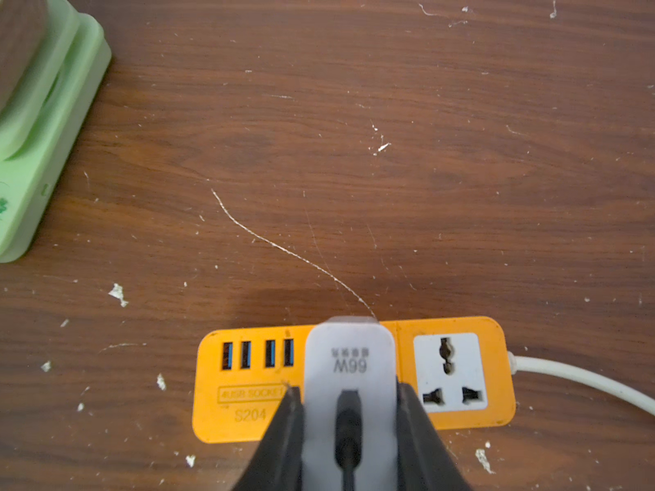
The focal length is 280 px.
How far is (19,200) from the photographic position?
18.5cm

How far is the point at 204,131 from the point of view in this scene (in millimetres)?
218

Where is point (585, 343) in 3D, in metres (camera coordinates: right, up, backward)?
(0.157, -0.056, -0.158)

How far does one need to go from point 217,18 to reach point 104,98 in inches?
4.48

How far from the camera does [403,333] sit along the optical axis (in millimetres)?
138

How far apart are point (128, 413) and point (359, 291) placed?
6.04 inches

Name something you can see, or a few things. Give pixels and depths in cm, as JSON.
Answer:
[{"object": "orange power strip", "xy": [249, 408], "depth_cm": 13.5}, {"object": "white charger block", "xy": [348, 352], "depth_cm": 8.8}]

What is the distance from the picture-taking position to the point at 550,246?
0.575ft

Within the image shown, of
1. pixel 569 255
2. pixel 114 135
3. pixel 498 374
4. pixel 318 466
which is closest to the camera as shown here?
pixel 318 466

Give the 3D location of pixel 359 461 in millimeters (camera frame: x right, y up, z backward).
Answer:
(9, -56, -75)

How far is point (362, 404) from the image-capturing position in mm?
83

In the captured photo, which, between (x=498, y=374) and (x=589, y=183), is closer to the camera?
(x=498, y=374)

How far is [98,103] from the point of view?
0.759 ft

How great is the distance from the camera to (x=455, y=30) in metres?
0.229

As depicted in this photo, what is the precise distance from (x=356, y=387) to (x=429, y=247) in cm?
12.0

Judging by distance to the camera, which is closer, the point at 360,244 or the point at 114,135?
the point at 360,244

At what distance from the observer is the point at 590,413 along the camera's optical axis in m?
0.148

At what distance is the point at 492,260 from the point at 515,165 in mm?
71
